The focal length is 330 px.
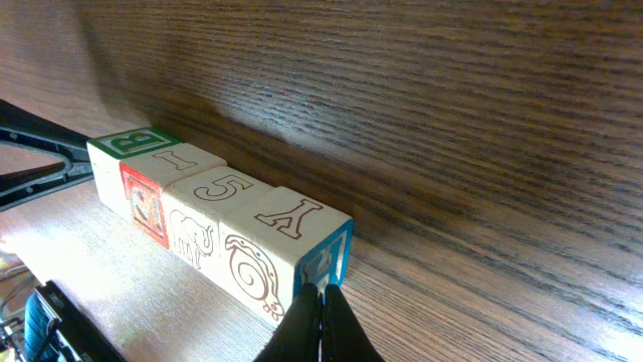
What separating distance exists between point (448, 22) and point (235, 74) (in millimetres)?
75

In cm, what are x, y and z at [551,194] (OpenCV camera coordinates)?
(5.2, 0.3, 7.2)

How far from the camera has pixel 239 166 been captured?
0.13m

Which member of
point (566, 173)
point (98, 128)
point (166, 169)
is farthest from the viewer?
point (98, 128)

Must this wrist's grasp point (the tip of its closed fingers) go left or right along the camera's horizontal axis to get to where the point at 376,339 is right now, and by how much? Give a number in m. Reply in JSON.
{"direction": "right", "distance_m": 0.021}

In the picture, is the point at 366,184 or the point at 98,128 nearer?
the point at 366,184

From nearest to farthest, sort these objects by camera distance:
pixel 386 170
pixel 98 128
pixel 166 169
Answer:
1. pixel 386 170
2. pixel 166 169
3. pixel 98 128

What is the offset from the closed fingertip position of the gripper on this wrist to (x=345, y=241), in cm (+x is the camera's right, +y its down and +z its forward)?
(0.9, -1.5, 1.2)

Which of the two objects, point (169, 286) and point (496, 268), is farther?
point (169, 286)

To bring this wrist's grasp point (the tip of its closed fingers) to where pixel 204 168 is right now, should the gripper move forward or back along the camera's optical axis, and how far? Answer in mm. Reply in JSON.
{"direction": "forward", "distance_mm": 34}

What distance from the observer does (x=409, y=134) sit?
8.7cm

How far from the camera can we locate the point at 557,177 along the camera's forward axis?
7.1cm

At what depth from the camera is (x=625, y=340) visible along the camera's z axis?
73mm

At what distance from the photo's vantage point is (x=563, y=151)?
69 mm

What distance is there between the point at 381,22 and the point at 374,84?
15mm

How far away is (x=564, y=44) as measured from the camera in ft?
0.21

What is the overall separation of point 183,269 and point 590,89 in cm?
20.6

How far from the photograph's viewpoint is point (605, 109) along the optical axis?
0.06m

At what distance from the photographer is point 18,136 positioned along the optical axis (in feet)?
0.45

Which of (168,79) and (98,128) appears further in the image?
(98,128)

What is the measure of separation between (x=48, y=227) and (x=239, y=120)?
1.309ft

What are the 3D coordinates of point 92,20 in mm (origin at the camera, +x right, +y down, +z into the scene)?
(-117, -83, 168)

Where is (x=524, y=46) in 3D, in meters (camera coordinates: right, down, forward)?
(0.043, -0.027, 0.067)

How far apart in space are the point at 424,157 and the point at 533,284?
4.1 centimetres

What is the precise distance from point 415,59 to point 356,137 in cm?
2.7

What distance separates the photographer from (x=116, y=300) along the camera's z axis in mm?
316

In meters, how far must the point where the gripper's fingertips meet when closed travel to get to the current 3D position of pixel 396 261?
0.03
